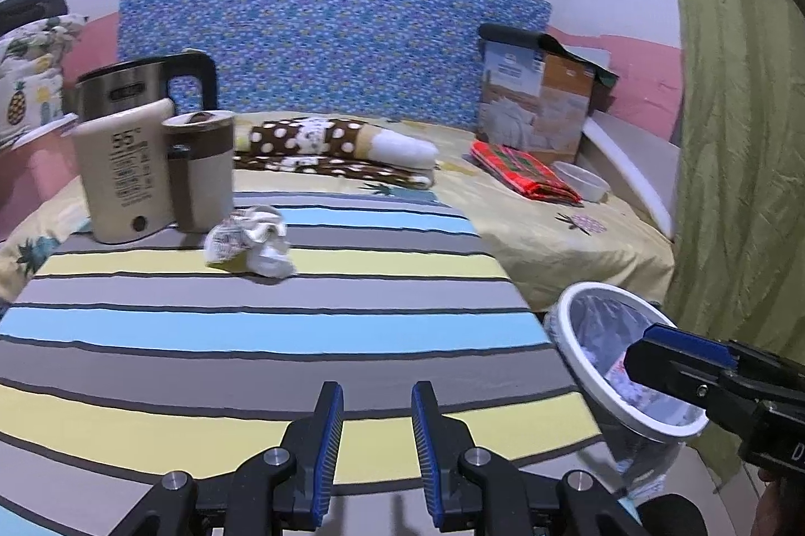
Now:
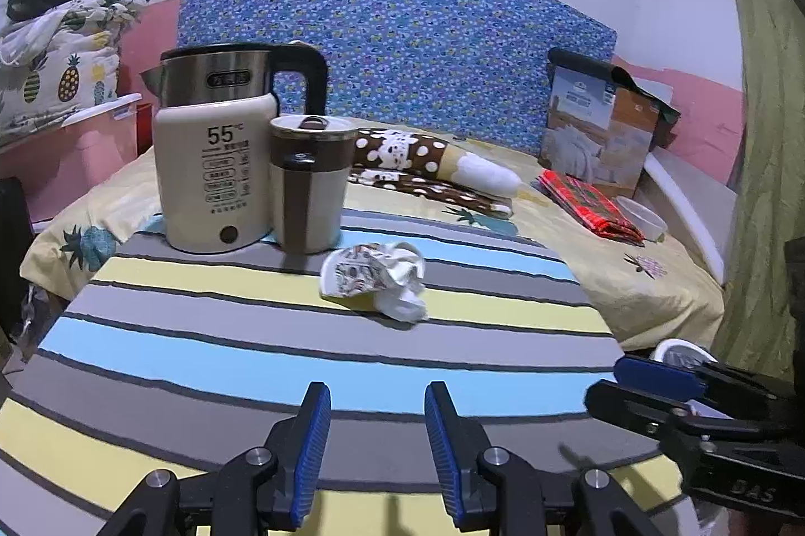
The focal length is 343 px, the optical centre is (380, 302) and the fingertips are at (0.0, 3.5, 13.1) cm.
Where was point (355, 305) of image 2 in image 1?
[233, 268]
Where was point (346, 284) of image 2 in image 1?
[224, 250]
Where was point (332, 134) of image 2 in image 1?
[209, 124]
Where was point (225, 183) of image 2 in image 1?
[130, 179]
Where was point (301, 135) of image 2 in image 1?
[185, 129]
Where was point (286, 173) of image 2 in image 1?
[170, 163]
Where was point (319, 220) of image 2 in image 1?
[206, 201]
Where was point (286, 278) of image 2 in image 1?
[181, 254]
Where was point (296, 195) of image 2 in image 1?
[179, 180]
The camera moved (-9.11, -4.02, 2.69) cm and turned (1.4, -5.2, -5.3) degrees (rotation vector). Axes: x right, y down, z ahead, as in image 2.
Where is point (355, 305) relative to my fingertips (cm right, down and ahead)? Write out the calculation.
Same point in image 1: (233, 268)
Lens distortion: too large to triangulate
Estimated depth ≈ 30.6 cm
Right of the camera = (x - centre x) * depth / focal length = (355 - 380) * 30.6 / 343 = -2.2 cm
Down from the camera = (y - centre y) * depth / focal length = (305 - 302) * 30.6 / 343 = 0.3 cm
Offset = (right, down, depth) - fingertips = (-2.2, 0.3, 30.6) - (0.0, 3.5, 13.1) = (-2.2, -3.2, 17.5) cm
Between the fingers? no
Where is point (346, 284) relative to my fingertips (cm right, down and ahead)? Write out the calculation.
Same point in image 1: (224, 250)
Lens distortion: too large to triangulate
Estimated depth ≈ 29.5 cm
Right of the camera = (x - centre x) * depth / focal length = (346 - 380) * 29.5 / 343 = -2.9 cm
Down from the camera = (y - centre y) * depth / focal length = (284 - 302) * 29.5 / 343 = -1.5 cm
Offset = (right, down, depth) - fingertips = (-2.9, -1.5, 29.5) - (0.0, 3.5, 13.1) = (-2.9, -5.0, 16.4) cm
Between the fingers? no
